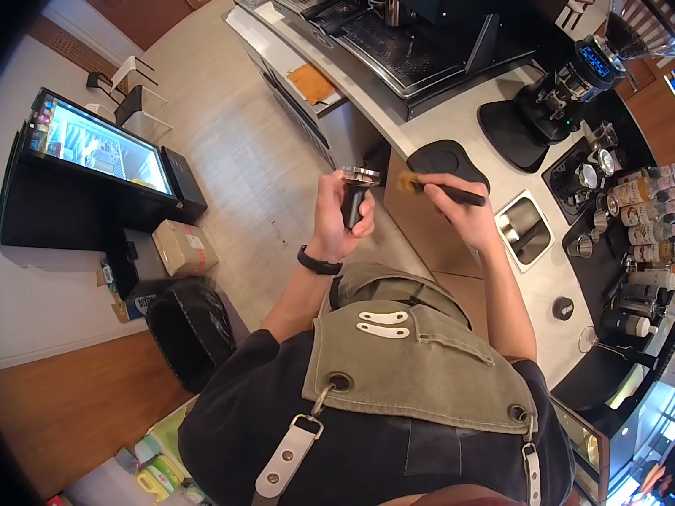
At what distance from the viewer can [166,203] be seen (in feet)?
4.328

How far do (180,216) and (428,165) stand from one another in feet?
4.881

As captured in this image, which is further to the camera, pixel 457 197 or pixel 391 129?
pixel 391 129

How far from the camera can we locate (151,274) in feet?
4.079

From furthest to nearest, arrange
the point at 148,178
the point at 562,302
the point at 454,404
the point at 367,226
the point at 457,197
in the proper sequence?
the point at 148,178 > the point at 562,302 > the point at 367,226 > the point at 457,197 > the point at 454,404

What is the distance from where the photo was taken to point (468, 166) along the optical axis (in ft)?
1.847

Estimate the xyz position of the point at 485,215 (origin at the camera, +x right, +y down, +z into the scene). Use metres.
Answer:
(0.209, -0.054, 0.324)

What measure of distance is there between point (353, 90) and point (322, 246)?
525 mm

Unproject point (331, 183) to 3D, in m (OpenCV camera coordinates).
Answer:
(-0.008, -0.093, 0.337)

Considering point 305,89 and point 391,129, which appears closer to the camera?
point 391,129

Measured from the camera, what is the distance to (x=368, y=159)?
4.013ft

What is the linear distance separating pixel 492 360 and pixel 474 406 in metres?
0.098

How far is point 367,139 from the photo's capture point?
1158 millimetres

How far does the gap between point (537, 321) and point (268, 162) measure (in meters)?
1.633

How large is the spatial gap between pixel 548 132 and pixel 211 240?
1.848 metres

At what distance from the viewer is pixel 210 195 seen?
161.3cm

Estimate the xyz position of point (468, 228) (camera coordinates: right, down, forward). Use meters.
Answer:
(0.183, -0.036, 0.331)

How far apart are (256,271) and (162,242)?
0.619 metres

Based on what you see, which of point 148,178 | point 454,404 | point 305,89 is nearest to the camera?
point 454,404

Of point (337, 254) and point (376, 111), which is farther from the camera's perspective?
point (376, 111)

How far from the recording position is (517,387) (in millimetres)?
215

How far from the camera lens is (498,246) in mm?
331

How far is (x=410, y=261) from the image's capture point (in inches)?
56.35
